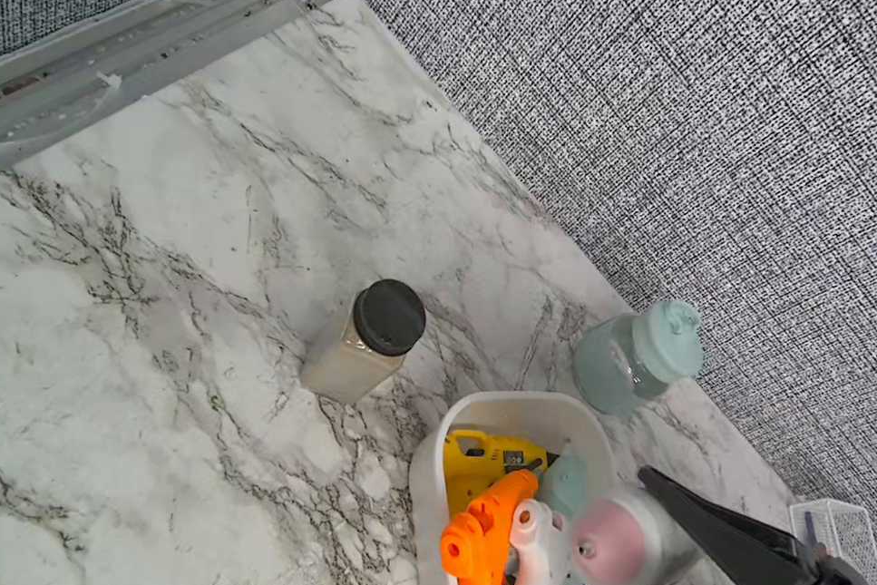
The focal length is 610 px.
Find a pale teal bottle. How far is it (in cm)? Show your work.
Position in the image: (632, 359)
Edge pixels: (577, 385), (699, 331)
Span in pixels = √((699 − 577)² + (385 − 331)²) = 133 px
Actual span ≈ 11.5 cm
Distance = focal length × actual span ÷ span in pixels = 610 × 11.5 ÷ 133 = 52.7 cm
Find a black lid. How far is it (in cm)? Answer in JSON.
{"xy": [390, 315], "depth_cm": 36.3}
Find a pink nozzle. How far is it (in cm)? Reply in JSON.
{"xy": [612, 547], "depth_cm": 25.5}
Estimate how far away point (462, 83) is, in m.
0.625
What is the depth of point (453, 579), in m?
0.370
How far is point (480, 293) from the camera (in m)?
0.551
